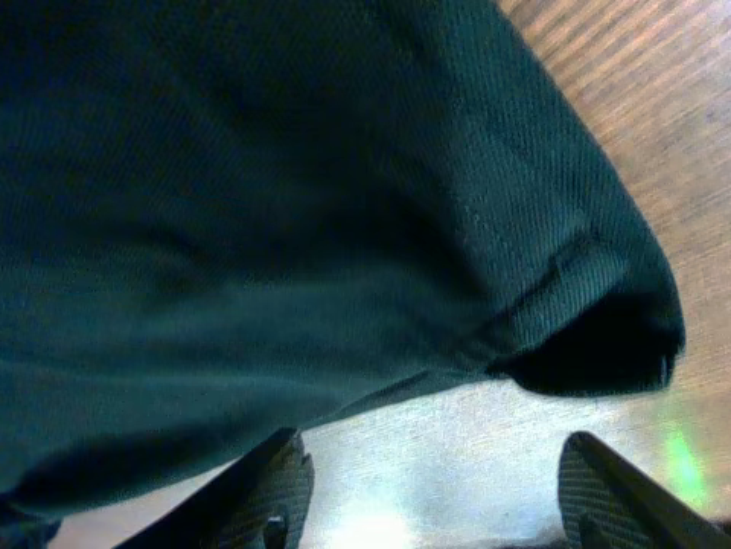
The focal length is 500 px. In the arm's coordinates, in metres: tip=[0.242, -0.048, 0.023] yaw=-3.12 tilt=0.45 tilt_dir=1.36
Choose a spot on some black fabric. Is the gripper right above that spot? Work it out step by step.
Black fabric: at (297, 223)
Where the gripper would land: (446, 339)
Offset right in the picture ≈ -0.030 m
Offset up in the picture ≈ 0.028 m
Picture right, in the arm's axes = (cos(yaw), sin(yaw)) = (cos(-3.12), sin(-3.12)) = (-1.000, -0.022)
Picture up, in the arm's axes = (-sin(yaw), cos(yaw)) = (0.022, -1.000)
Move = offset right × picture right + offset up × picture up = -0.030 × (-1.000, -0.022) + 0.028 × (0.022, -1.000) = (0.031, -0.027) m
New position = tip + move = (0.242, -0.048) + (0.031, -0.027) = (0.273, -0.075) m
Length of the move = √(0.031² + (-0.027)²) = 0.041 m
Lined up (within 0.02 m)? 0.041 ≥ 0.02, so no
